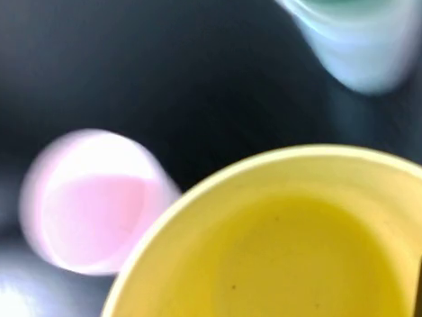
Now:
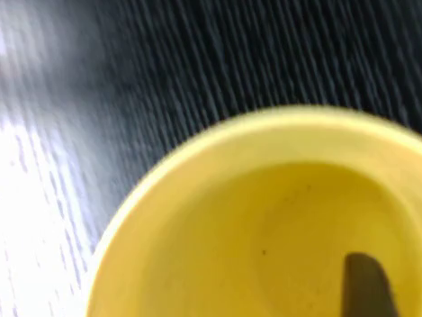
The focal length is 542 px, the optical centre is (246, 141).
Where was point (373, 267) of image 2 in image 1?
on the gripper
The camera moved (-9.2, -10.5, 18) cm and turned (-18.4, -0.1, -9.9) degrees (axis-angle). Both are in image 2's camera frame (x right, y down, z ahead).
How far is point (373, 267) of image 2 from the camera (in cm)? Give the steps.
Same point in image 1: it moves with the camera, so can't triangulate
Depth ≈ 10.6 cm
